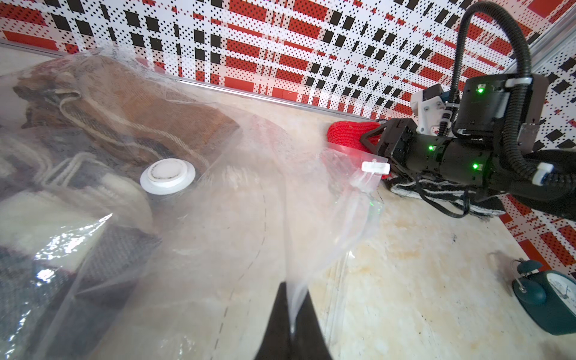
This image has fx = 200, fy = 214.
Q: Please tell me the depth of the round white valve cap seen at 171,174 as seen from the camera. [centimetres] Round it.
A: 23
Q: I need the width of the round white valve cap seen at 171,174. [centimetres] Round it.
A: 4
